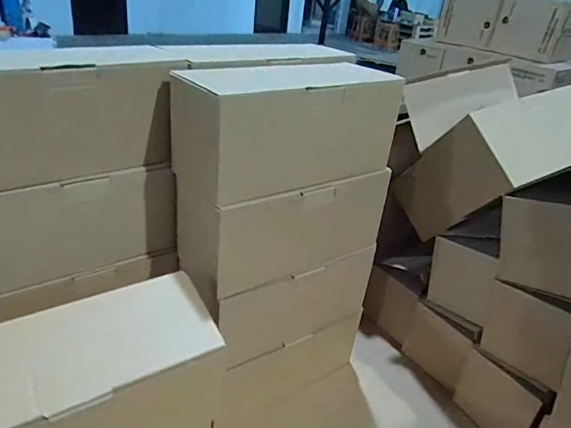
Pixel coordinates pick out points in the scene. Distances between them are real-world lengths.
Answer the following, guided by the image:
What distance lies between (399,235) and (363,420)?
0.878 feet

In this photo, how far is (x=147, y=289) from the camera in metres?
0.394

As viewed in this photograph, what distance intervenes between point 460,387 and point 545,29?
243.6 centimetres

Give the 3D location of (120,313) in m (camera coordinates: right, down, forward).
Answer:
(-0.140, 0.084, 0.384)

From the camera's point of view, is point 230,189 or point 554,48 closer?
point 230,189

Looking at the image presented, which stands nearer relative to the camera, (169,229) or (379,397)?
(169,229)

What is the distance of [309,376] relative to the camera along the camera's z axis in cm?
59.3

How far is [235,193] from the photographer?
38.9cm

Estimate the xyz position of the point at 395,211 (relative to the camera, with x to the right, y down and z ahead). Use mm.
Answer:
(159, -3, 672)

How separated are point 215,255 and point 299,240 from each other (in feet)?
0.302

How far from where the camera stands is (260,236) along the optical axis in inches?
16.76

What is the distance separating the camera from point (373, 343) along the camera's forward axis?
674 millimetres

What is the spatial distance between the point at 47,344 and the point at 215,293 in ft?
0.478

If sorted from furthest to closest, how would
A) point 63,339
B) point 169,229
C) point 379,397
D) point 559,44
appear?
point 559,44, point 379,397, point 169,229, point 63,339

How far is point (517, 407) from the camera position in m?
0.521

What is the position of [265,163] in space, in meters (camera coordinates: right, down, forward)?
(-0.017, -0.043, 0.396)

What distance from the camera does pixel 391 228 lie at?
689 mm

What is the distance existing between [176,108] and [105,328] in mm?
200

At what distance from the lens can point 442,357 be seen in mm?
600

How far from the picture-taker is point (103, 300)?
0.375 metres

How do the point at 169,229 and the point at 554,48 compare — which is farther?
the point at 554,48

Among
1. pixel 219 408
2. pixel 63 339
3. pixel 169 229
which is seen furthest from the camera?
pixel 219 408

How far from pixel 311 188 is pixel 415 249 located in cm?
30.4
